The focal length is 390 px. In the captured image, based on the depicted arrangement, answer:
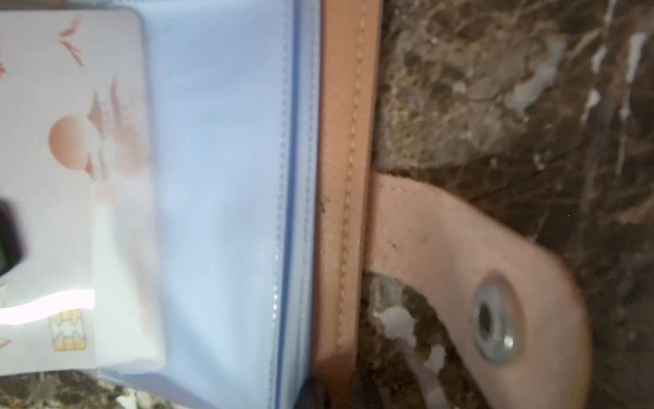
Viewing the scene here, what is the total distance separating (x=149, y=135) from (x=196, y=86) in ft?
0.054

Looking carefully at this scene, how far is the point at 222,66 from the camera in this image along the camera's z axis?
8.4cm

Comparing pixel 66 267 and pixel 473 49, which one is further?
pixel 66 267

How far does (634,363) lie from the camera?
3.17 inches

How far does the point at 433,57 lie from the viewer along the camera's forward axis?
8.1cm

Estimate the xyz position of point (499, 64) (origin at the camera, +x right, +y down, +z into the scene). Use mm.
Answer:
(36, -27, 78)

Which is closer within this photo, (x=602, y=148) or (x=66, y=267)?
(x=602, y=148)

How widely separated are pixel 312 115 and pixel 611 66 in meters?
0.060

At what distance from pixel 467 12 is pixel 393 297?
6.1 cm

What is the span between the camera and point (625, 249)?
0.077m

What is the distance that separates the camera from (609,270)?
0.258 ft

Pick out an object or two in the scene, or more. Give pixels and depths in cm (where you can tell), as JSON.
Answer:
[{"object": "clear bluish plastic sleeve", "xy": [221, 175]}, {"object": "open tan leather-like card holder", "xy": [348, 85], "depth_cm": 8.3}]

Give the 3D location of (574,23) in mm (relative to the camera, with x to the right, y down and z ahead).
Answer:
(48, -33, 72)

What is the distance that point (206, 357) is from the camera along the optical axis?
3.89 inches

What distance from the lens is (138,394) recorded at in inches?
4.77

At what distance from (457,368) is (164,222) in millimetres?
76

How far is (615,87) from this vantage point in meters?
0.073

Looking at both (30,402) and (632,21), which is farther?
(30,402)
